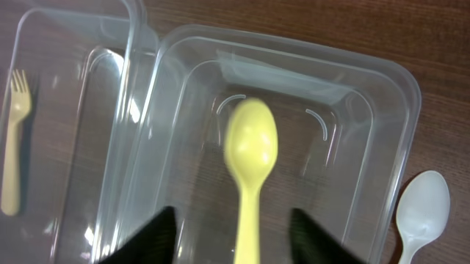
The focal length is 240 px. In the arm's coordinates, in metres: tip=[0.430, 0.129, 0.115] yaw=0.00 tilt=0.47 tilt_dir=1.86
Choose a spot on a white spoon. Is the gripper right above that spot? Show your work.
White spoon: at (423, 209)
Where the gripper would land: (252, 172)
Gap right in the picture: about 0.138 m
Gap up in the picture: about -0.026 m
Picture right, in the arm's axes = (cos(yaw), sin(yaw)) = (cos(0.00), sin(0.00)) = (1.000, 0.000)
Picture up, in the arm's axes = (-sin(yaw), cos(yaw)) = (0.000, 1.000)
Move = gap right * picture right + gap up * picture up = 0.138 * (1.000, 0.000) + (-0.026) * (0.000, 1.000) = (0.138, -0.026) m
Goal = tip + move = (0.430, 0.129) + (0.138, -0.026) = (0.568, 0.103) m
Length of the move = sqrt(0.138^2 + (-0.026)^2) = 0.140 m
Lined up (within 0.02 m)? 0.140 >= 0.02, so no
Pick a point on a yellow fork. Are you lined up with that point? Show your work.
Yellow fork: at (20, 105)
Where the gripper would land: (252, 172)
Gap right in the picture: about -0.255 m
Gap up in the picture: about 0.065 m
Picture right, in the arm's axes = (cos(yaw), sin(yaw)) = (cos(0.00), sin(0.00)) = (1.000, 0.000)
Picture up, in the arm's axes = (-sin(yaw), cos(yaw)) = (0.000, 1.000)
Move = gap right * picture right + gap up * picture up = -0.255 * (1.000, 0.000) + 0.065 * (0.000, 1.000) = (-0.255, 0.065) m
Goal = tip + move = (0.430, 0.129) + (-0.255, 0.065) = (0.175, 0.194) m
Length of the move = sqrt((-0.255)^2 + 0.065^2) = 0.263 m
Lined up (within 0.02 m)? 0.263 >= 0.02, so no
